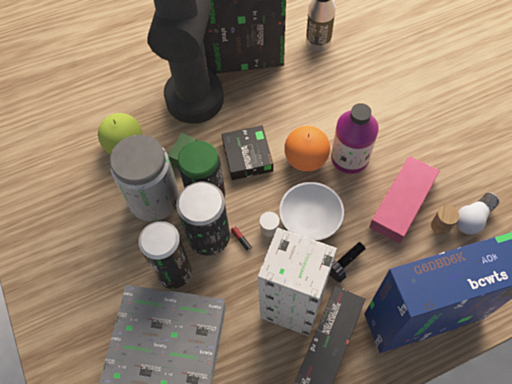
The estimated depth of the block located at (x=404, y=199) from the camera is 33.3 inches.
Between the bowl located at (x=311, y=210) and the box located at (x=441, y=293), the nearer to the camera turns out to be the box.
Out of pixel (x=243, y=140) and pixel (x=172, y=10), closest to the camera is pixel (x=172, y=10).
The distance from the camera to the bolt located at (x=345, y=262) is 31.8 inches.
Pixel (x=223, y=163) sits 36.1 inches from the camera.
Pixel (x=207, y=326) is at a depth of 30.0 inches.
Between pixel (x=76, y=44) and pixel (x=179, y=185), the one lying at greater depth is pixel (x=76, y=44).
